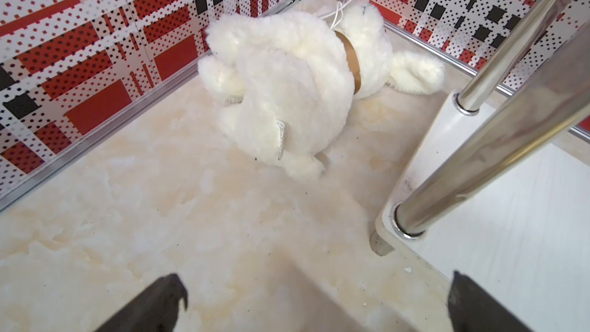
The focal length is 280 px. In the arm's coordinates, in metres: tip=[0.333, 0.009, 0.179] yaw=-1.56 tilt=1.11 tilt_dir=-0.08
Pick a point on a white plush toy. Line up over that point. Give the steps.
White plush toy: pixel (288, 69)
Spot straight below the gripper: (272, 326)
Offset right in the image ~ -0.008 m, ignoring height (the point only appears right of the landing spot because of the viewpoint)
Offset up in the image ~ 0.164 m
Image right, in the arm's axes = (cos(yaw), sin(yaw)) = (cos(-1.56), sin(-1.56)) = (0.011, -1.000)
Image up, in the arm's axes = (-sin(yaw), cos(yaw)) = (1.000, 0.011)
Move = offset right * image right + offset up * image up = -0.008 * (0.011, -1.000) + 0.164 * (1.000, 0.011) = (0.164, 0.010) m
Goal = tip + move = (0.333, 0.009) + (0.164, 0.010) = (0.497, 0.019) m
Length of the move = sqrt(0.164**2 + 0.010**2) = 0.164 m
Lined up already (within 0.02 m)? 0.164 >= 0.02, so no
